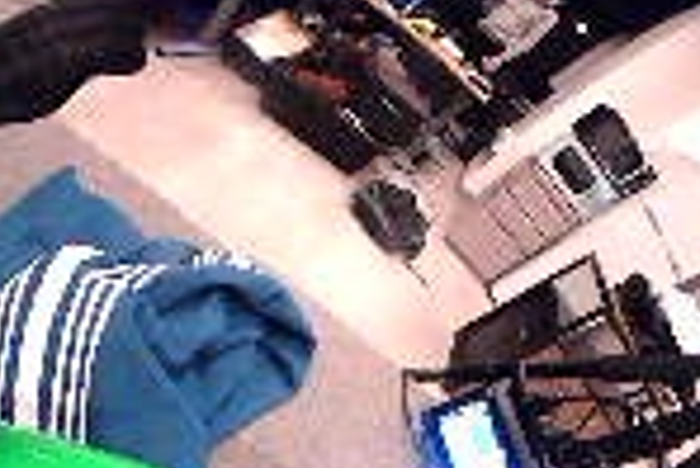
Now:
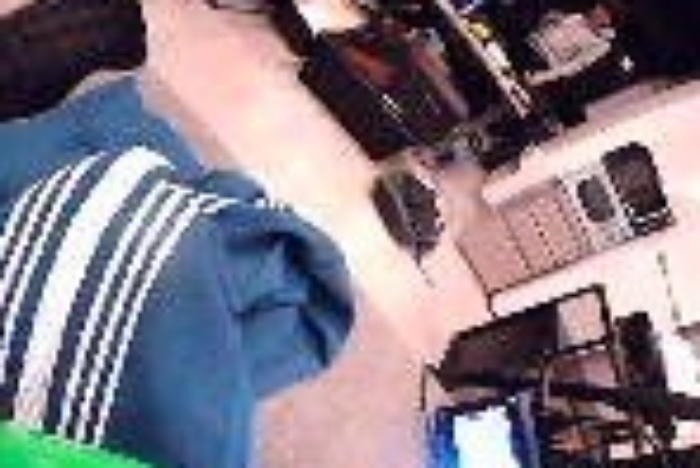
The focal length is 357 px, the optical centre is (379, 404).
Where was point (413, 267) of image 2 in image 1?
[405, 271]
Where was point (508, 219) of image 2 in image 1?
[492, 206]
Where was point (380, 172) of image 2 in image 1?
[356, 185]
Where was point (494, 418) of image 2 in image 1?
[476, 412]
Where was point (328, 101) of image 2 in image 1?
[293, 126]
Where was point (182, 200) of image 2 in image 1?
[106, 286]
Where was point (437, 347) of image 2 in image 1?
[442, 345]
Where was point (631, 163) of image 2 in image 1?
[602, 126]
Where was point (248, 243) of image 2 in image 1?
[183, 303]
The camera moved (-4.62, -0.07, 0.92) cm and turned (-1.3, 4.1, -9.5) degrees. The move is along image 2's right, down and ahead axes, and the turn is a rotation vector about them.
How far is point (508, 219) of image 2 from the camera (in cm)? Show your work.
Match in image 1: (492, 206)
Lens distortion: too large to triangulate
Depth by eye ≈ 178.7 cm
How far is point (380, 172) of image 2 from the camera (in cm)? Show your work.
Match in image 1: (356, 185)
Lens distortion: too large to triangulate
Depth by eye ≈ 148.3 cm
